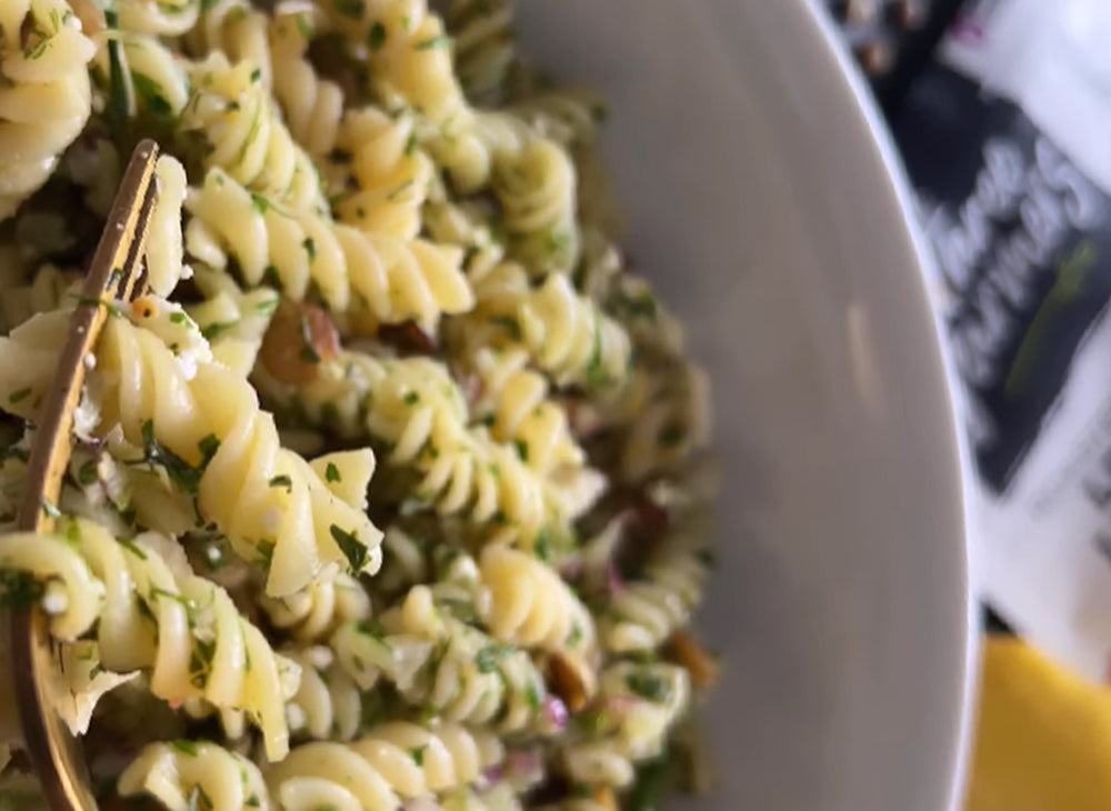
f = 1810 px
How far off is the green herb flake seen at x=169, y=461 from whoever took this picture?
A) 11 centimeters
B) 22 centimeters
B) 22 centimeters
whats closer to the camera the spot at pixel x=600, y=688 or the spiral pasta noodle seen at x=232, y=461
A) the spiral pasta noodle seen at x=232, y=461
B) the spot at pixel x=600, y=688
A) the spiral pasta noodle seen at x=232, y=461
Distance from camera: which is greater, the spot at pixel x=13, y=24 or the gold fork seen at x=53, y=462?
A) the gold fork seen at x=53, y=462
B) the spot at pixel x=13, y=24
B) the spot at pixel x=13, y=24
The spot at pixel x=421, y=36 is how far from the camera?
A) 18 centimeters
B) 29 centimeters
B) 29 centimeters
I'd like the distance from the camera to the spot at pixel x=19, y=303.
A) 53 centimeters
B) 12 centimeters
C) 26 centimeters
C) 26 centimeters
